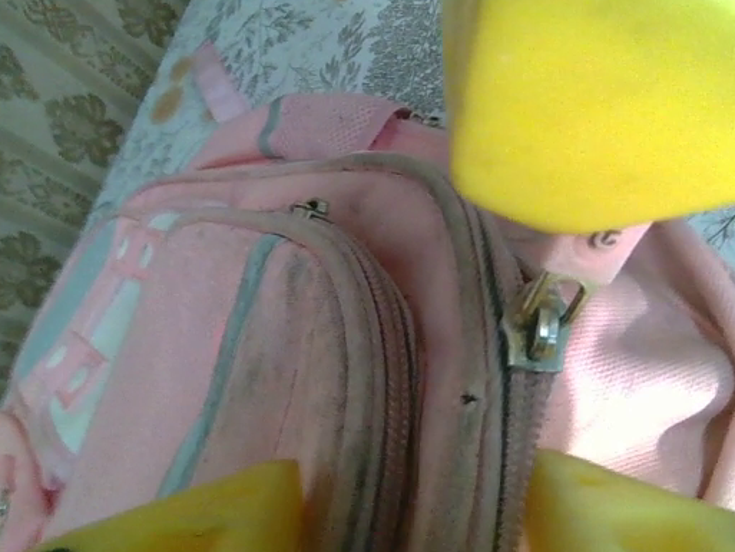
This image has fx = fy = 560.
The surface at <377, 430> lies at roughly 9.0 centimetres from the camera.
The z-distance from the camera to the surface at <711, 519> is 6.5 centimetres.
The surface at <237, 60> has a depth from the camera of 47.9 centimetres.
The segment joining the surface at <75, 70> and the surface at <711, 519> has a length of 57.9 centimetres.
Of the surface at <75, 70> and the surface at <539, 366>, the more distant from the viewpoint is the surface at <75, 70>.
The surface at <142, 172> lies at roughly 48.4 centimetres from the camera.
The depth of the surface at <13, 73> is 47.3 centimetres.
